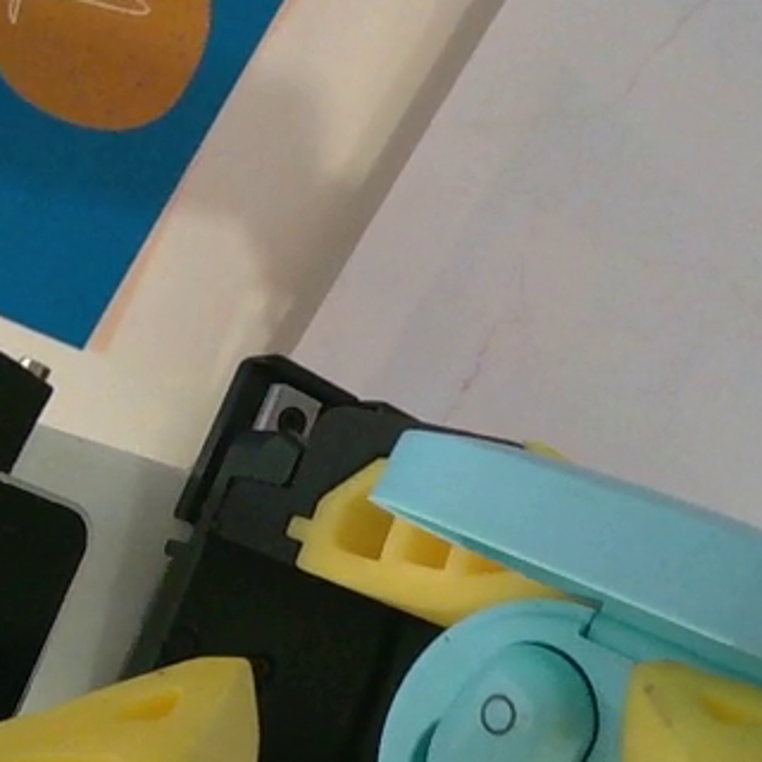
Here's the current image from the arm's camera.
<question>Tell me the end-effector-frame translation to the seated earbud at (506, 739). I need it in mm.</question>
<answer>right 7, down 8, forward 3</answer>
